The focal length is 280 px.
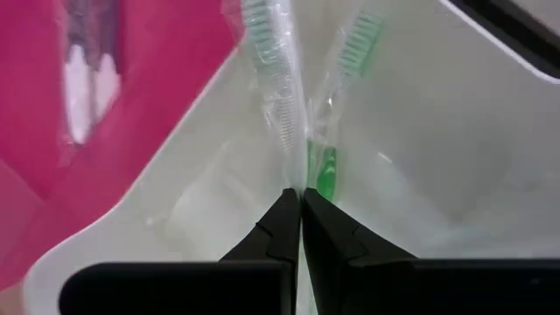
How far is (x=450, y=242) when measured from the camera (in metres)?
0.143

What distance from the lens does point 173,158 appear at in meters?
0.176

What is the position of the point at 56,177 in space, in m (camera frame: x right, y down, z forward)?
(-0.158, 0.014, 0.201)

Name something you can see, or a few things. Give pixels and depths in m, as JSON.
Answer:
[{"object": "white bin", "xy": [455, 131], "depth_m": 0.138}, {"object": "wrapped green toothbrush", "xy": [325, 166], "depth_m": 0.154}]

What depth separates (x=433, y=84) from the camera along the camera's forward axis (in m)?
0.137

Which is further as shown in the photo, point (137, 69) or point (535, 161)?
point (137, 69)

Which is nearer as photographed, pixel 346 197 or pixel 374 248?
pixel 374 248

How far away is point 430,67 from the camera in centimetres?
13.6

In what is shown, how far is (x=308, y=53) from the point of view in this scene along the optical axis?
152 millimetres

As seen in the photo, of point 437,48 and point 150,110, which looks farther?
point 150,110

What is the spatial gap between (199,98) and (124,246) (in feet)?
0.370

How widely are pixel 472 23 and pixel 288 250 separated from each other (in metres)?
0.140

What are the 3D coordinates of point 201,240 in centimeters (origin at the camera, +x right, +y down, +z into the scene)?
(-4.8, 5.1, 17.7)

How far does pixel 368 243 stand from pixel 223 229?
0.124 m

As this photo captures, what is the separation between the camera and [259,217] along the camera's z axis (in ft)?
0.549

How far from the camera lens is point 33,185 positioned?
0.675 ft

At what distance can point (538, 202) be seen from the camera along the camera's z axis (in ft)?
0.433

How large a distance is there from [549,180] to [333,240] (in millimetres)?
130
